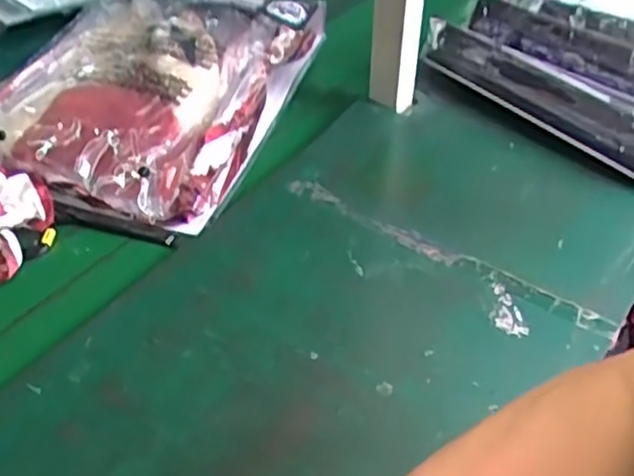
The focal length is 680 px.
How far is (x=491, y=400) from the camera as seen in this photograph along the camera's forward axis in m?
0.497

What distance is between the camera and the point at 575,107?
712 millimetres

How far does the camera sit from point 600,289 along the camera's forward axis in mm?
600

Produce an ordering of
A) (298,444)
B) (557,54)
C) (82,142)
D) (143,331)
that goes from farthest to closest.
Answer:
(557,54) > (82,142) > (143,331) > (298,444)

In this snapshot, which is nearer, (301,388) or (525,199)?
(301,388)

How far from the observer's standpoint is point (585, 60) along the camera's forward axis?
2.500 feet

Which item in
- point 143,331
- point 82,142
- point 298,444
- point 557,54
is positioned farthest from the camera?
point 557,54

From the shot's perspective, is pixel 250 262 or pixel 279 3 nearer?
pixel 250 262

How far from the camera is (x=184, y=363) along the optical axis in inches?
20.64

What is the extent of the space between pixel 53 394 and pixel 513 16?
66.4cm

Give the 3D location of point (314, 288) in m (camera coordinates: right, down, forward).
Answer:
(-0.002, 0.043, 0.575)

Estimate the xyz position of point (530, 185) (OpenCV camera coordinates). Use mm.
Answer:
(209, -51, 674)

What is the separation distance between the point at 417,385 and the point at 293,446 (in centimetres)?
10.6

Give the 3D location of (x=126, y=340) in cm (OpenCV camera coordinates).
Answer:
(-15.3, 8.2, 54.0)

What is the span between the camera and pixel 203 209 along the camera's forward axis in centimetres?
63.3

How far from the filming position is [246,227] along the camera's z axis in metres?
0.645

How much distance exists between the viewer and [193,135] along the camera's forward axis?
671 mm

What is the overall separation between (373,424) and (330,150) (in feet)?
1.053

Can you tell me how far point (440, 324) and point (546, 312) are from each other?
3.39 inches

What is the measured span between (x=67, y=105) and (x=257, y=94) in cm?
20.4

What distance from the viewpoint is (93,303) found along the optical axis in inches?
23.00

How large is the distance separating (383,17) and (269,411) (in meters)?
0.454

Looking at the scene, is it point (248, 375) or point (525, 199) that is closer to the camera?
point (248, 375)
